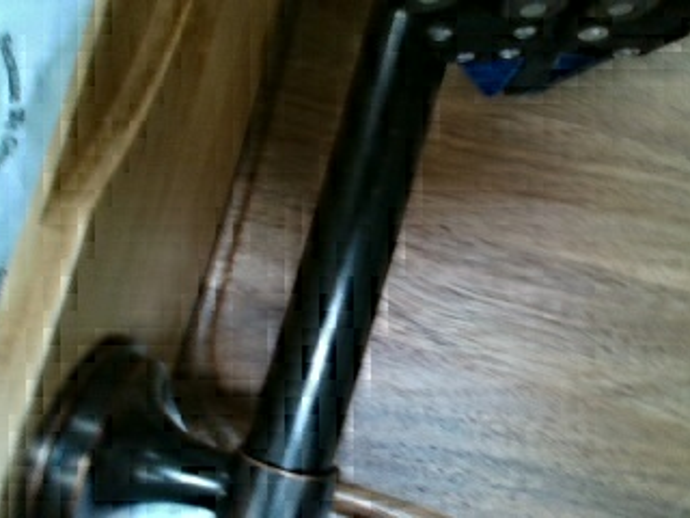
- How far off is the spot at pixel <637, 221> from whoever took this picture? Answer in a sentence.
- Seen from the camera, the spot at pixel <637, 221> lies at a depth of 21.9 cm.
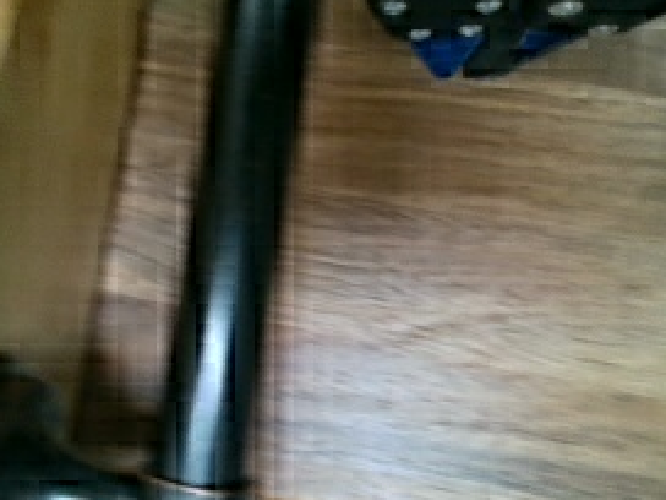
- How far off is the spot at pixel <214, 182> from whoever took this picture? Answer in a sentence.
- Seen from the camera, the spot at pixel <214, 182> lies at a depth of 15.5 cm.
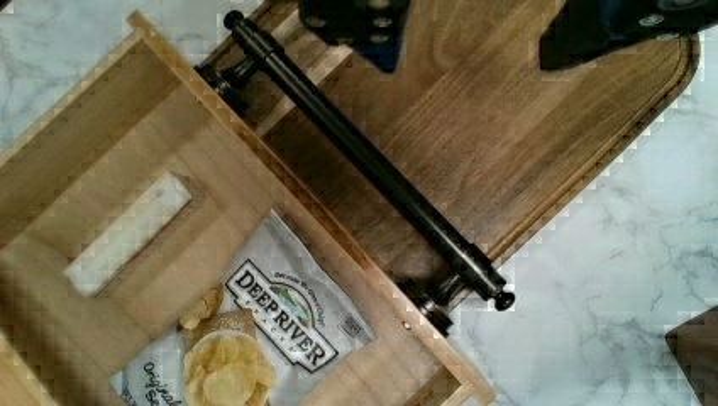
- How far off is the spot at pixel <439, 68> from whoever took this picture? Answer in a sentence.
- Seen from the camera, the spot at pixel <439, 68> lies at a depth of 45.6 cm.
